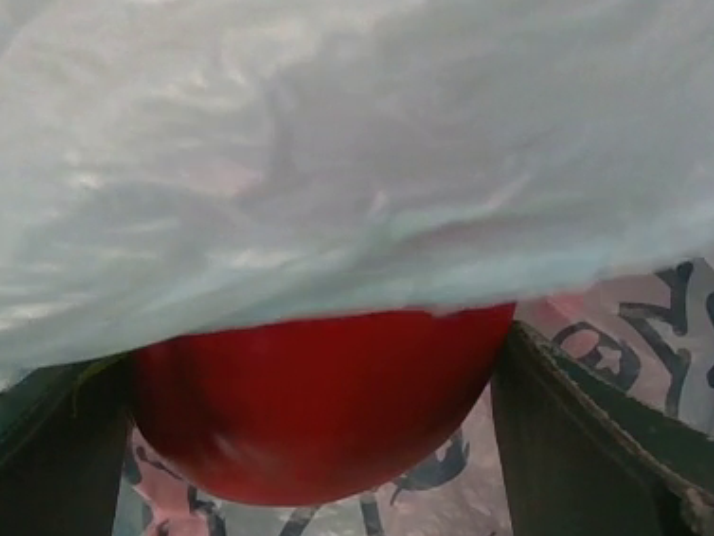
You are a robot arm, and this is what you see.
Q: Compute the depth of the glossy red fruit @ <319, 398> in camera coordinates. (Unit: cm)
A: around 12.0 cm
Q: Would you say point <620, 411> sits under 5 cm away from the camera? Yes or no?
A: no
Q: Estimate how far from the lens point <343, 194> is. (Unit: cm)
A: around 9.5 cm
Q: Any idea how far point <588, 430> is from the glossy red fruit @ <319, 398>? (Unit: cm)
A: around 4.1 cm
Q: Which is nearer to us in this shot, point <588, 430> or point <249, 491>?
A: point <588, 430>
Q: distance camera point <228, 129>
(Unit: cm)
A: around 9.0 cm
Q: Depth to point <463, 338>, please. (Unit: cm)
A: around 12.8 cm
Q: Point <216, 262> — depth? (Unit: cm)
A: around 9.4 cm
